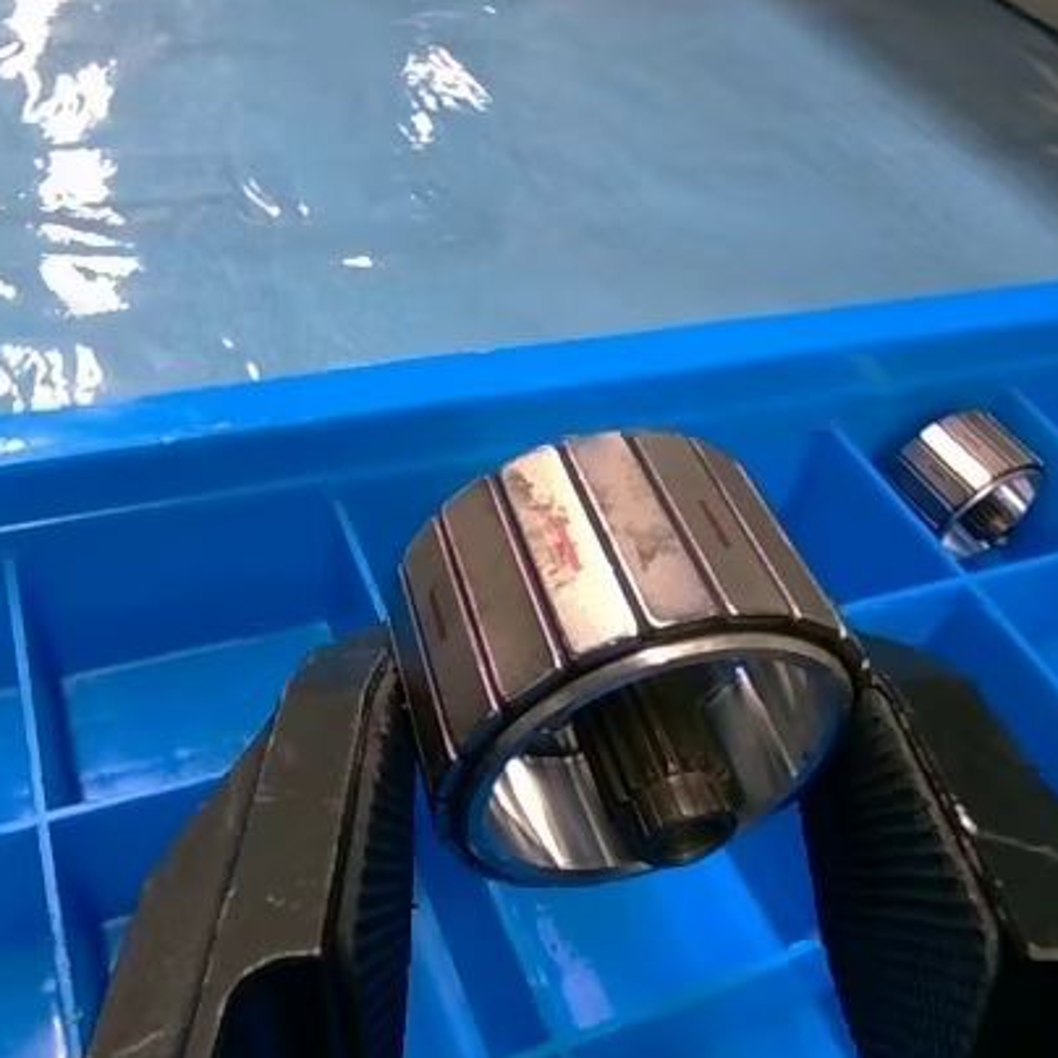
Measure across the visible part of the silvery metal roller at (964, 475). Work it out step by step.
True size ≈ 3.0 cm
Endpoints: (920, 430), (1014, 525)
Apparent size = √((1014 − 920)² + (525 − 430)²) = 134 px
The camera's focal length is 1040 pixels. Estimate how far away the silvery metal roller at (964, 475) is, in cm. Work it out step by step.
Distance from the camera = focal length × true size / apparent size = 1040 × 3.0 / 134 = 23.3 cm
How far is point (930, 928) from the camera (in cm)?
6.7
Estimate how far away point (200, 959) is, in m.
0.06
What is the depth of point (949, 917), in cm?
6.5
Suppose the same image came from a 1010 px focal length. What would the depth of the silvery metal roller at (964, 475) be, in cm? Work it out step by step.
Distance from the camera = focal length × true size / apparent size = 1010 × 3.0 / 134 = 22.6 cm
